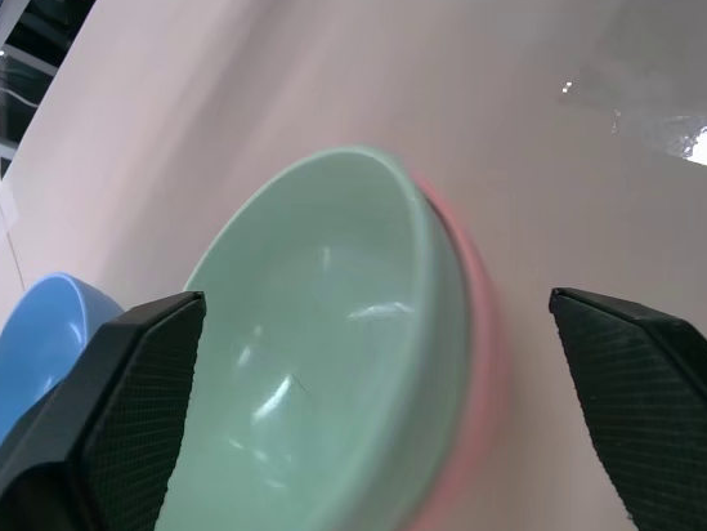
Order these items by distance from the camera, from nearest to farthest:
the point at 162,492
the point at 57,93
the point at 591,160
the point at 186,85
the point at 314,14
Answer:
the point at 162,492 < the point at 591,160 < the point at 314,14 < the point at 186,85 < the point at 57,93

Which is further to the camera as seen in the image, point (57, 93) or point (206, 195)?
point (57, 93)

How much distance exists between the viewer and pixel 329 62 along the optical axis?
28.8 cm

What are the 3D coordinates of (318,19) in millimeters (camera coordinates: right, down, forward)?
(-21, -149, 306)

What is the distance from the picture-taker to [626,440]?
0.079 meters

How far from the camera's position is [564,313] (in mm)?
99

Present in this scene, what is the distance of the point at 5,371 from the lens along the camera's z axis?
327 mm

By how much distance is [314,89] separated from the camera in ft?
0.945

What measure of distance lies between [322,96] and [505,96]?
10.9cm

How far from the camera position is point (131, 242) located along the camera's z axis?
1.221 ft

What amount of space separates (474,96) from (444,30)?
0.046 m

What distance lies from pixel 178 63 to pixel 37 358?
0.255 m

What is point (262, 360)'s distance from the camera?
0.728ft

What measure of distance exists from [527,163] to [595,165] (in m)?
0.024

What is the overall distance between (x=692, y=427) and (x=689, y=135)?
13.7cm

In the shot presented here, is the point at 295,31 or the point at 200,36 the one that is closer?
the point at 295,31

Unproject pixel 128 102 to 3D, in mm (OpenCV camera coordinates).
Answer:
(-208, -151, 457)

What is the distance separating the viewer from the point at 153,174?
15.07 inches

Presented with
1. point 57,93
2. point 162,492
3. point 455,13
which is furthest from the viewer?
point 57,93

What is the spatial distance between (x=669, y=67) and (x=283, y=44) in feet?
0.729

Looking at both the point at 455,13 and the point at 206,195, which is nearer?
the point at 455,13

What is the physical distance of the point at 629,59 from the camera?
18.6 centimetres

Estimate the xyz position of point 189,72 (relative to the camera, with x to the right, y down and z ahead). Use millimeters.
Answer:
(-130, -153, 395)
